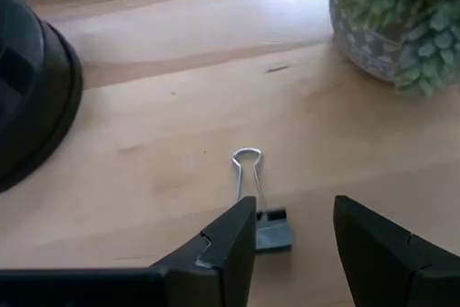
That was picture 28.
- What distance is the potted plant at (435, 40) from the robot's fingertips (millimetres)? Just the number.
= 75
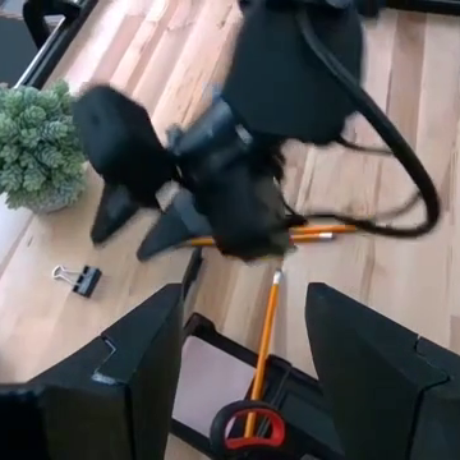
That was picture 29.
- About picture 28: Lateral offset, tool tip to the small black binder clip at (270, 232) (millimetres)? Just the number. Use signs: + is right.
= -12
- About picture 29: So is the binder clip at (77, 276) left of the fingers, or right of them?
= left
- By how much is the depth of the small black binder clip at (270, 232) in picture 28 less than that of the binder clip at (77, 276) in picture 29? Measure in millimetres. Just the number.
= 335
